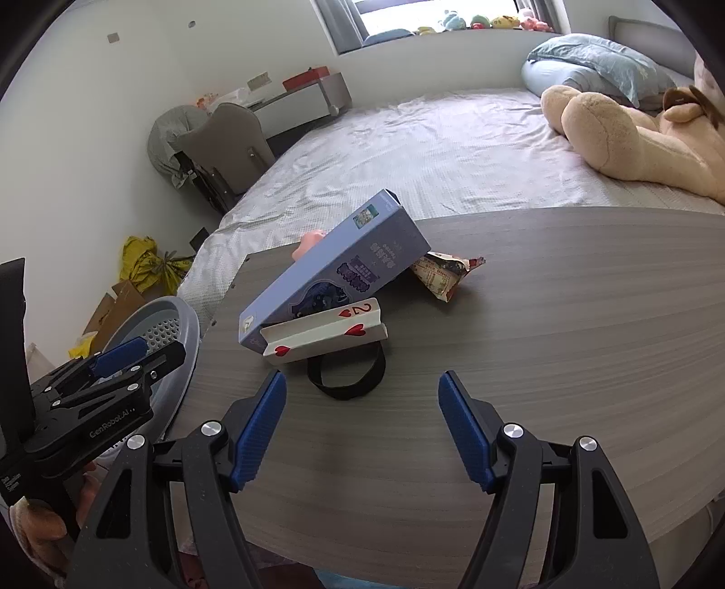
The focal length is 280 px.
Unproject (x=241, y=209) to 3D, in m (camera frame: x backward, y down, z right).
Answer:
(-0.767, -0.291, -0.376)

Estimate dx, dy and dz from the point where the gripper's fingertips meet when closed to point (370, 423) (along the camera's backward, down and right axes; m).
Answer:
(-0.036, 0.040, 0.004)

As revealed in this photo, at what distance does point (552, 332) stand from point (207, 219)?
1.921m

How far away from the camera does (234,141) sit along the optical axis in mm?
1019

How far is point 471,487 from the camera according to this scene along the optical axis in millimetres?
119

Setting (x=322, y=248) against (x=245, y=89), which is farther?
(x=245, y=89)

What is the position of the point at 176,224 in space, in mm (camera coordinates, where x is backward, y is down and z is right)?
(-1349, -474, -1119)

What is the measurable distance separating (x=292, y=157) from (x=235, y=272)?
690 millimetres

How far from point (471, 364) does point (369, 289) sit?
85 mm

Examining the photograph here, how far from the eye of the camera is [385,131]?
86.0cm

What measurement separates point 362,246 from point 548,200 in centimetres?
41.4

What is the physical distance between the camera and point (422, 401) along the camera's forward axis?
0.164m

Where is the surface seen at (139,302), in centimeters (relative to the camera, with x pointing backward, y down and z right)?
(-88.2, -0.4, -92.7)

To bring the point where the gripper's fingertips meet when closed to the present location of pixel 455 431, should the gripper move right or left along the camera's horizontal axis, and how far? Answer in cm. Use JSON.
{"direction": "right", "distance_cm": 3.4}

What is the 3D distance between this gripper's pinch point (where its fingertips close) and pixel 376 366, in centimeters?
5.0

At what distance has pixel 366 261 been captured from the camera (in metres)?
0.174

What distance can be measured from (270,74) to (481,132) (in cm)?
145.1

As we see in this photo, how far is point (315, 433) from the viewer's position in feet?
0.563

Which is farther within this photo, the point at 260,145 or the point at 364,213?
the point at 260,145

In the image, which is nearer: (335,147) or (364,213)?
(364,213)

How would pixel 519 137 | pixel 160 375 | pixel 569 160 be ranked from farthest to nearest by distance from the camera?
pixel 519 137 → pixel 569 160 → pixel 160 375

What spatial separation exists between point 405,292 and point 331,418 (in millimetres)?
115

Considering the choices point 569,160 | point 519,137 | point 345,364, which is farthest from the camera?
point 519,137

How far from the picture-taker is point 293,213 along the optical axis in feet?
2.005

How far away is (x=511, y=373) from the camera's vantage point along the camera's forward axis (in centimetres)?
15.4

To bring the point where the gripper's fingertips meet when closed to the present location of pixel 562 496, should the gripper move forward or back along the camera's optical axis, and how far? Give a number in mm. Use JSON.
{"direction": "back", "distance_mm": 76}

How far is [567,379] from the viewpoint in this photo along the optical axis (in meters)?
0.135
